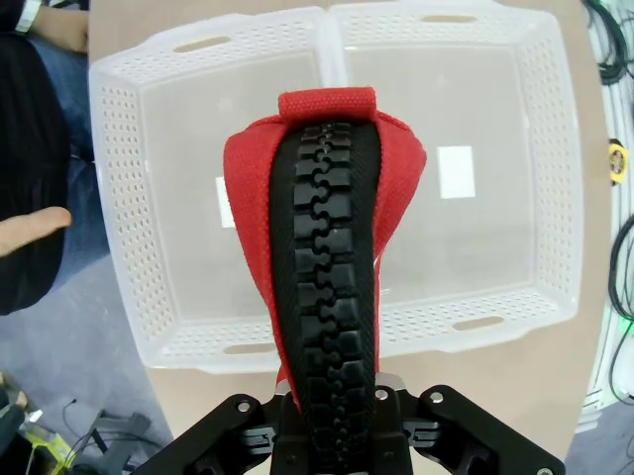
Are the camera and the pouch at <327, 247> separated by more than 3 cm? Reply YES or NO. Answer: YES
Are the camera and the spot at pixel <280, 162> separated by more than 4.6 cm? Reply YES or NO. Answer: YES
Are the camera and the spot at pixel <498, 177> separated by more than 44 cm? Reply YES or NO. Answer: NO
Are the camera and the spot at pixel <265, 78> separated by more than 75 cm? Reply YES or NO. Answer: NO
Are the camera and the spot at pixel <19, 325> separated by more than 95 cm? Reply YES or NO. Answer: YES
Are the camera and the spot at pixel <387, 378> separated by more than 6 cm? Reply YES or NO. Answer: YES
